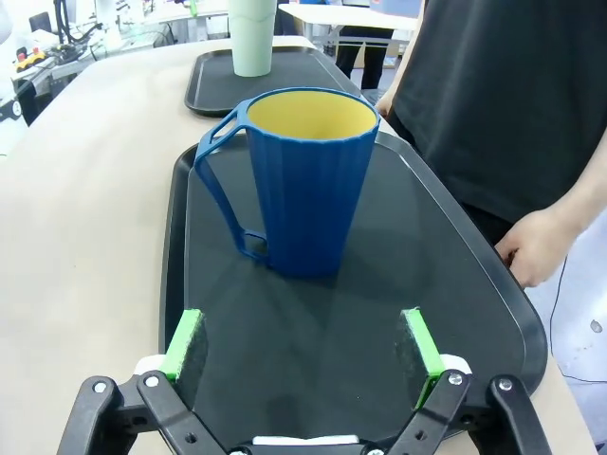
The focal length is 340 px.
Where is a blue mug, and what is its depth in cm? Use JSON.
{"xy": [309, 180], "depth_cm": 18.3}
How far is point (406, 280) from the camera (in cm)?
25.7
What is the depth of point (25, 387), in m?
0.170
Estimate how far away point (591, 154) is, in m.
0.294
